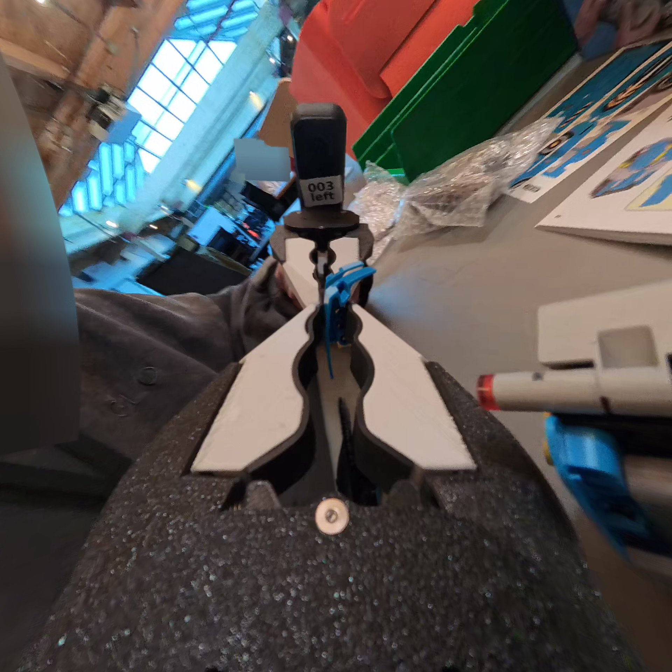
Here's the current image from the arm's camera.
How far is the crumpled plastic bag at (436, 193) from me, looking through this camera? 29.1 centimetres.
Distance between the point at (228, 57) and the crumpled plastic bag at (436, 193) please 664.3 centimetres.
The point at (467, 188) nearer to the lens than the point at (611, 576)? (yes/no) No.
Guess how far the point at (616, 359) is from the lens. 4.7 centimetres.
